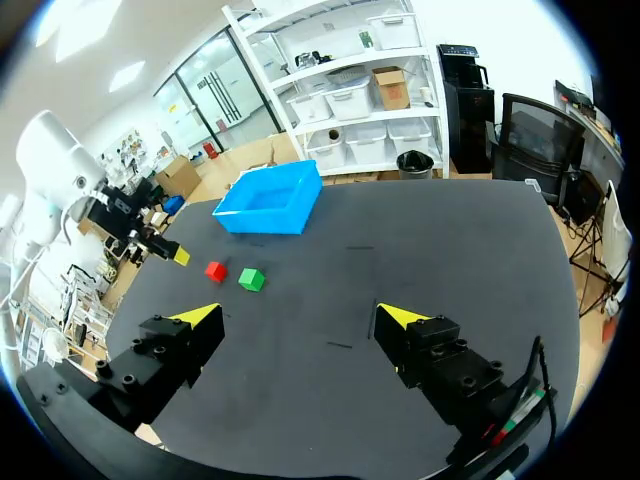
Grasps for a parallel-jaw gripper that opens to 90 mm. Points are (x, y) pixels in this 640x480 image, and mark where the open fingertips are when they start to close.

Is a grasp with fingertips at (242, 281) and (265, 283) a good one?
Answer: Yes

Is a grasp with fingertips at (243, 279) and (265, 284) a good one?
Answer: Yes

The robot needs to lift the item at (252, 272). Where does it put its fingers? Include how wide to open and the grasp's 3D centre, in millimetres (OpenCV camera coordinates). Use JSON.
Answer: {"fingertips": [[247, 297], [259, 268]], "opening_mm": 61, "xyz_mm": [-98, 89, 368]}

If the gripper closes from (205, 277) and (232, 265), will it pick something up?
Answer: Yes

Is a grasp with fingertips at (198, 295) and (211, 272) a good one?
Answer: No

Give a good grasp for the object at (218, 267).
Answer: [[210, 285], [224, 262]]

